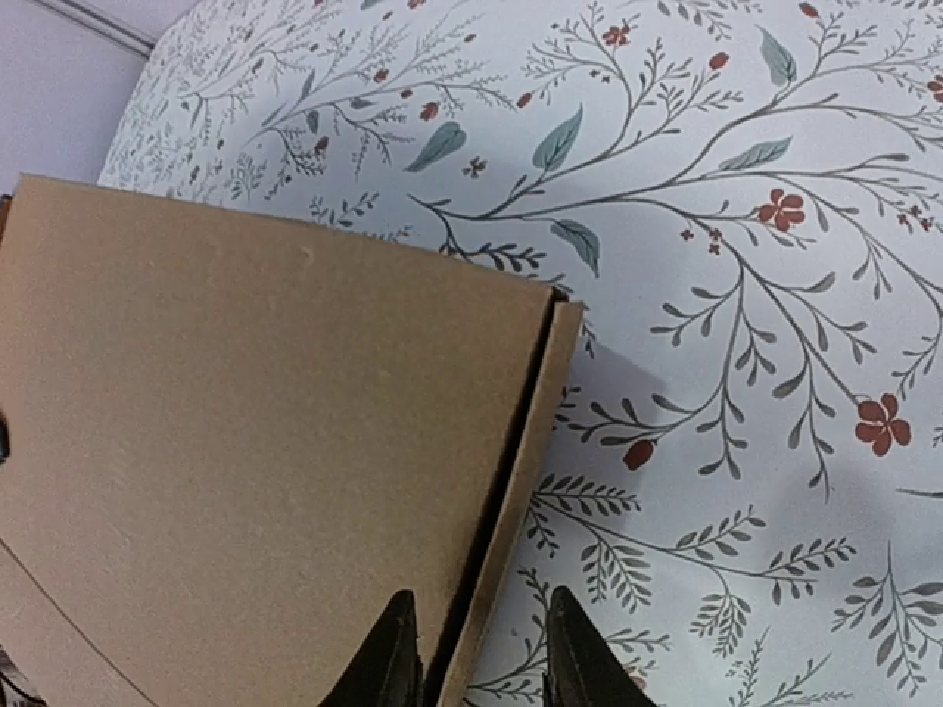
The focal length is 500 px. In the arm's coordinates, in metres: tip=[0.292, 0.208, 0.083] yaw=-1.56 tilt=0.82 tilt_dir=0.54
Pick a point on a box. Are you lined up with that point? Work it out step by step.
Box: at (280, 423)
Where the gripper would land, going straight down: (585, 554)
Error right in the picture ≈ -0.065 m
Error up in the picture ≈ 0.043 m
Picture right, in the arm's axes = (cos(yaw), sin(yaw)) = (cos(-1.56), sin(-1.56)) = (0.011, -1.000)
Picture up, in the arm's axes = (-sin(yaw), cos(yaw)) = (1.000, 0.011)
Move = error right × picture right + error up × picture up = -0.065 × (0.011, -1.000) + 0.043 × (1.000, 0.011) = (0.042, 0.065) m
Goal = tip + move = (0.292, 0.208) + (0.042, 0.065) = (0.334, 0.273) m
Distance to move = √(0.042² + 0.065²) = 0.077 m
Lined up (within 0.02 m)? 0.077 ≥ 0.02, so no
